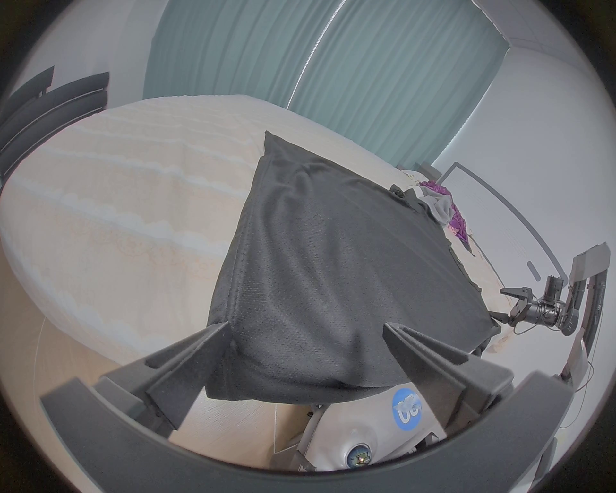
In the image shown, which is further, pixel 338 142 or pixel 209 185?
pixel 338 142

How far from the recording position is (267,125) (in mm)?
394

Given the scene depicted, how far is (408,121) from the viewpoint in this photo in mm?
1263

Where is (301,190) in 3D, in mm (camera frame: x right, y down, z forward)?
(-8, -68, 197)

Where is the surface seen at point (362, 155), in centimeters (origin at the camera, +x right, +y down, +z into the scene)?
(26.5, -44.4, 73.2)

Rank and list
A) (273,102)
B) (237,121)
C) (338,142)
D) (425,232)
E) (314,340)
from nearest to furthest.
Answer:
1. (314,340)
2. (237,121)
3. (425,232)
4. (338,142)
5. (273,102)

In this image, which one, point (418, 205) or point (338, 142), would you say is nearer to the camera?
point (418, 205)

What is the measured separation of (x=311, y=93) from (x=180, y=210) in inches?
66.14

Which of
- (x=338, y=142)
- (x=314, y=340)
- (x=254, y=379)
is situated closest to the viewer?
(x=254, y=379)

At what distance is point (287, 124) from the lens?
0.505 m

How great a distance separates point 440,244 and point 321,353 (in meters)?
0.454

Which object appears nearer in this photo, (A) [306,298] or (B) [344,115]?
(A) [306,298]

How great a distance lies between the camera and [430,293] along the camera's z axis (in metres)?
0.199

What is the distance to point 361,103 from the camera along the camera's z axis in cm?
118.9

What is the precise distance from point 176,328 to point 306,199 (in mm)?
171

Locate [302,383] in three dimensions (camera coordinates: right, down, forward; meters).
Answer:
(-0.003, 0.080, 0.080)

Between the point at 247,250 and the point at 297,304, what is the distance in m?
0.053

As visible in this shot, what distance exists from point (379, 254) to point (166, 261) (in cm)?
21.0

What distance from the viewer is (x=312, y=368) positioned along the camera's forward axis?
0.280 feet

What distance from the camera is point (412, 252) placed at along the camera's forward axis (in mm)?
249

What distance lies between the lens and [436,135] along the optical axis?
4.356 feet

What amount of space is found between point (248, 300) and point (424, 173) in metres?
2.136

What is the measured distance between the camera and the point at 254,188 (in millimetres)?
175
